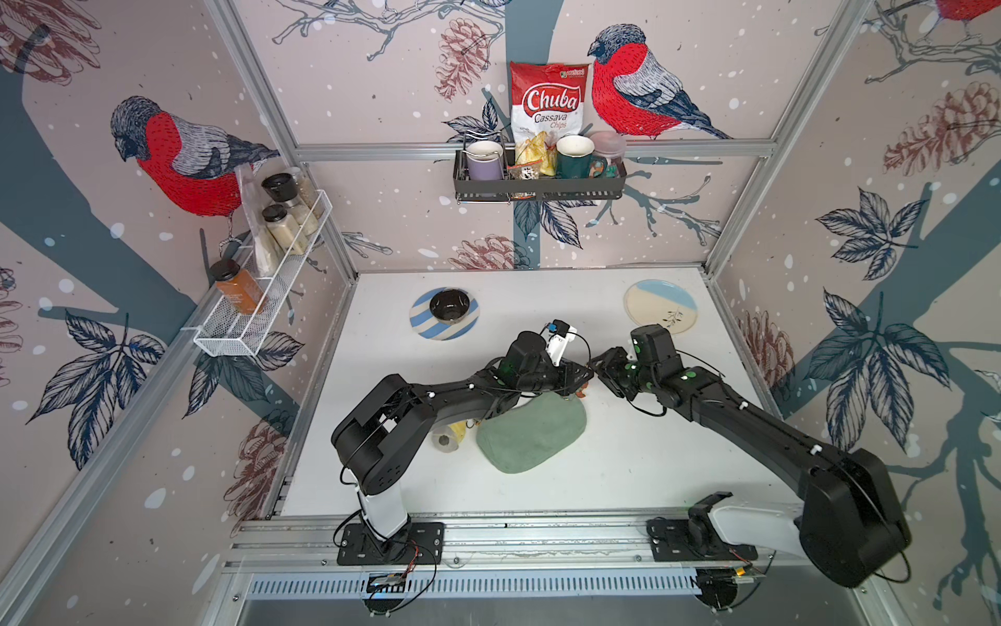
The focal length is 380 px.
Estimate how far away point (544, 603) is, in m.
0.689
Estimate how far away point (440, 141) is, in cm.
95.8
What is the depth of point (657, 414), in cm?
68.8
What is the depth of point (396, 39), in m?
0.795
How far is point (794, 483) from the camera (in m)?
0.456
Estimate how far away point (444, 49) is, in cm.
81.4
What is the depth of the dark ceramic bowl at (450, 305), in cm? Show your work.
Real size ≈ 11.6 cm
Opposite edges: (429, 305), (470, 305)
Apparent size = 470 - 429 = 41 px
Distance from the camera = focal length · real size / apparent size = 380 · 11.6 / 41 = 107.5 cm
